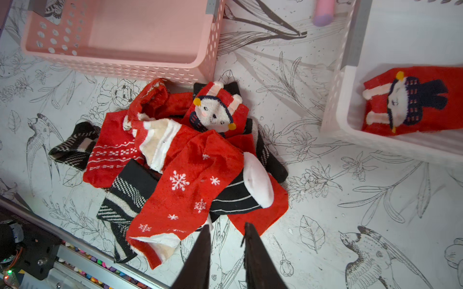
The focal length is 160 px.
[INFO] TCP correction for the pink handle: 0.139 metres right, then 0.134 metres up
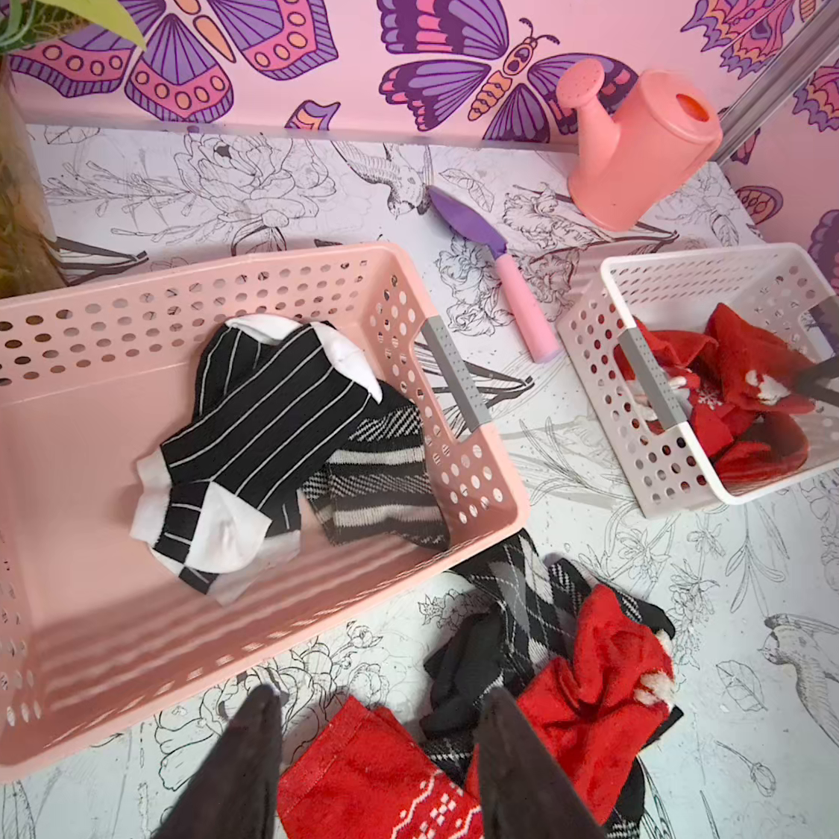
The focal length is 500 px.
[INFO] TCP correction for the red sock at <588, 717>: 0.127 metres right, then 0.198 metres down
